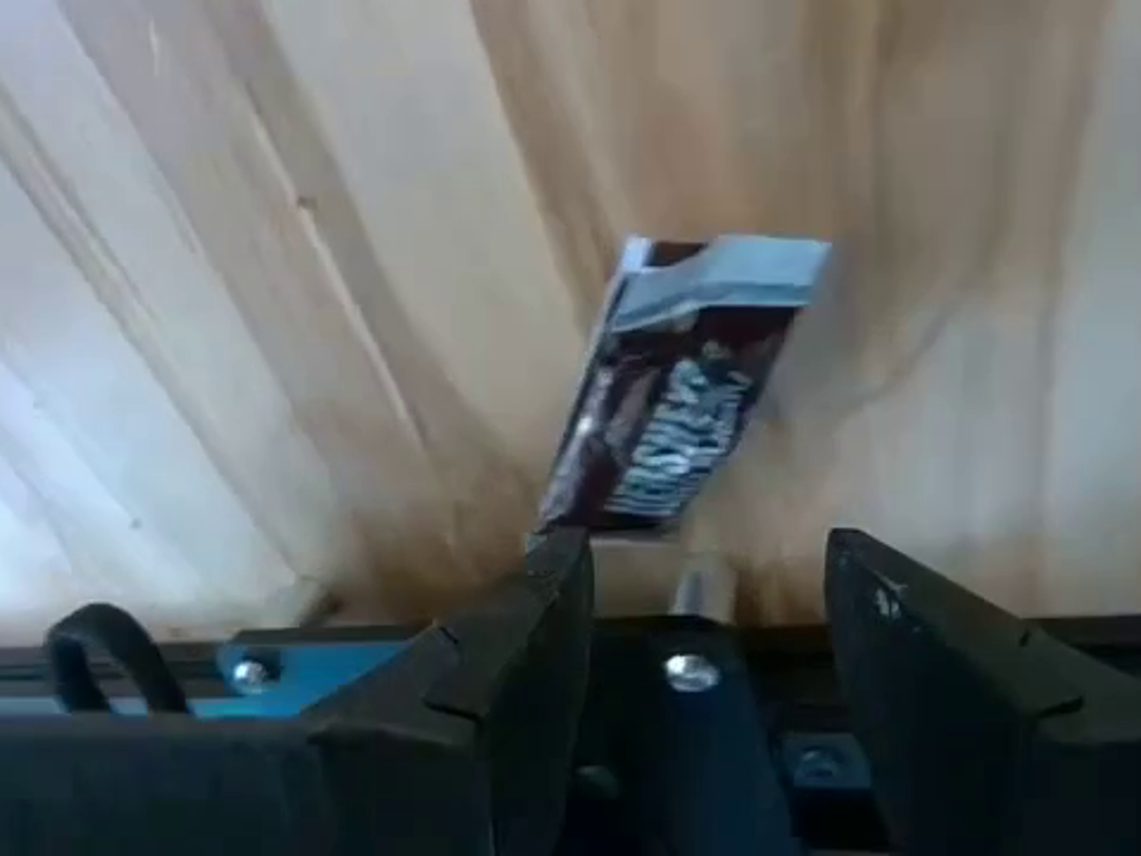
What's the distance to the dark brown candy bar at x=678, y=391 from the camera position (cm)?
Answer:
12.5
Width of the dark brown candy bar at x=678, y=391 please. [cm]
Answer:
2.8
